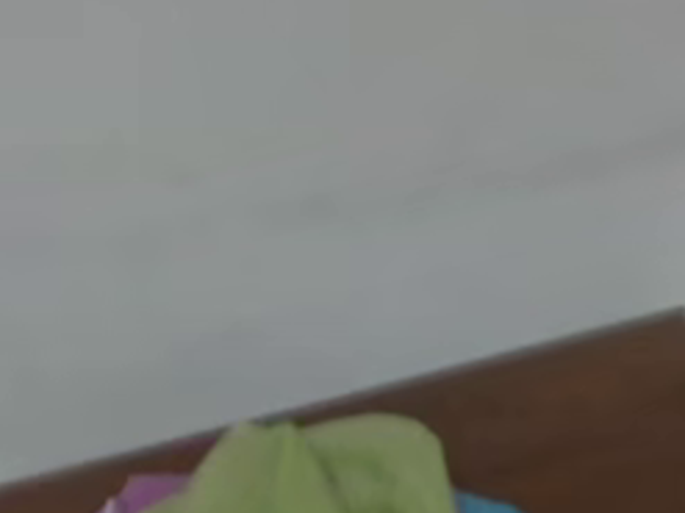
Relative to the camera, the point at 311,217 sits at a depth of 0.574 m.
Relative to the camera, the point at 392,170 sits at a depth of 0.583 m.
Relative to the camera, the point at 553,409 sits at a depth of 0.587 m.
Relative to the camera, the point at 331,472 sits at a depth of 0.427 m.
